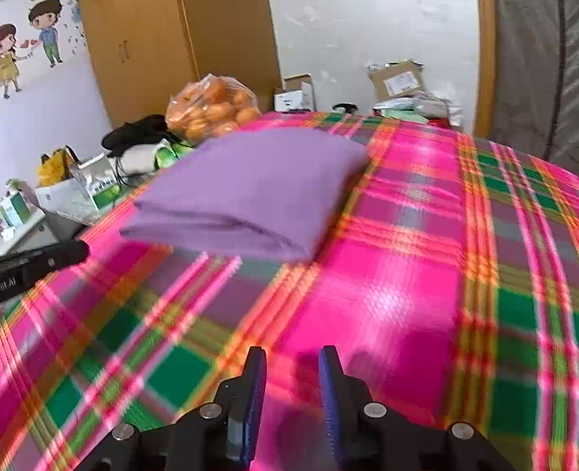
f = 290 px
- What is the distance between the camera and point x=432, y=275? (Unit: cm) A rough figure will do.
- 19 cm
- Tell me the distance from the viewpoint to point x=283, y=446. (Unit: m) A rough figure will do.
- 0.12 m
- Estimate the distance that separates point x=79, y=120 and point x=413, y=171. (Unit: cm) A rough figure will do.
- 166 cm
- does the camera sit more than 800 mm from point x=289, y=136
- no
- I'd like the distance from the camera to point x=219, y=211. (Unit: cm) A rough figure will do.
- 23 cm
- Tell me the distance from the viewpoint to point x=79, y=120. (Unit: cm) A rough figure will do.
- 120 cm
